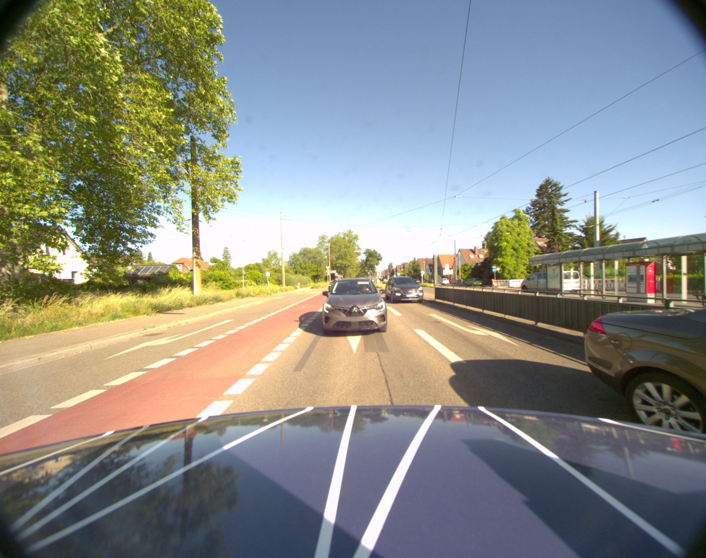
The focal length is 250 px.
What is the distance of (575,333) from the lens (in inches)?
120

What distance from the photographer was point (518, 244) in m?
39.7

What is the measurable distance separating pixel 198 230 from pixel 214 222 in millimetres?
3072

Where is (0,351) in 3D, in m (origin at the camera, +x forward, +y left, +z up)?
(6.05, 8.64, -1.69)

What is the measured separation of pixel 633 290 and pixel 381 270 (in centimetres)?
3934

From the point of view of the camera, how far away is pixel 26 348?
6252mm

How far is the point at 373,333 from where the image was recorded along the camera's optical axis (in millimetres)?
6490

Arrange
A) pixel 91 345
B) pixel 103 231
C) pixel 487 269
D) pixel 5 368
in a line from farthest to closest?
pixel 487 269, pixel 103 231, pixel 91 345, pixel 5 368

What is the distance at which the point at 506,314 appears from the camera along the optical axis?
8.11 m

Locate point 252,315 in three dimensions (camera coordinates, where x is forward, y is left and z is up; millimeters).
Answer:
(12320, 5041, -1662)

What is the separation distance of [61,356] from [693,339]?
10.5 meters

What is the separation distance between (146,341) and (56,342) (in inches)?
80.4

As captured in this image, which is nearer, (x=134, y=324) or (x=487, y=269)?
(x=134, y=324)

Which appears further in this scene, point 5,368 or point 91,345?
point 91,345

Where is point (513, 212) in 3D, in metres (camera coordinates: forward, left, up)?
(42.54, -27.30, 11.81)

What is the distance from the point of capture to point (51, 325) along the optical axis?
25.8 feet

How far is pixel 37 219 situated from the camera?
692 cm

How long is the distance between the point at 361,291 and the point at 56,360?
764 cm

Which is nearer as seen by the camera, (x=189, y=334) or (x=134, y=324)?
(x=189, y=334)

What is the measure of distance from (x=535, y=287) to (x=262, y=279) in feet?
104

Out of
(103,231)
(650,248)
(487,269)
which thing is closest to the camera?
(650,248)

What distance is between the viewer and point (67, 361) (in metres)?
5.70

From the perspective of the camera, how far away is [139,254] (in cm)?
1257
